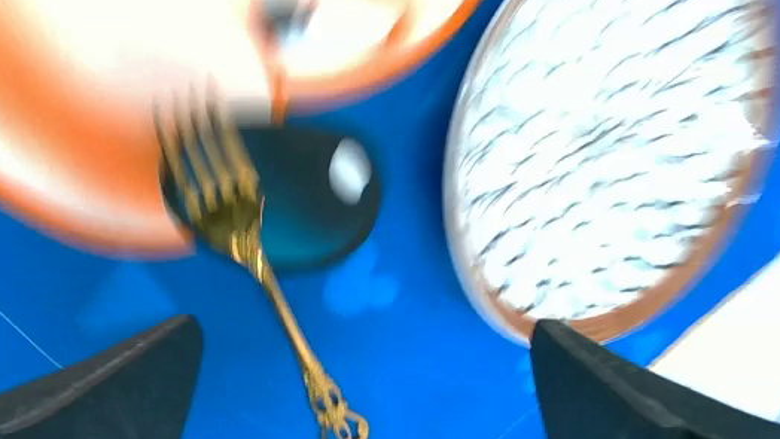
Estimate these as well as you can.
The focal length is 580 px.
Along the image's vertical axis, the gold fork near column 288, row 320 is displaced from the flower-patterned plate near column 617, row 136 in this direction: down.
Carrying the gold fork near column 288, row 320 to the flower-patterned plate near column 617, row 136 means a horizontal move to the right in the frame.
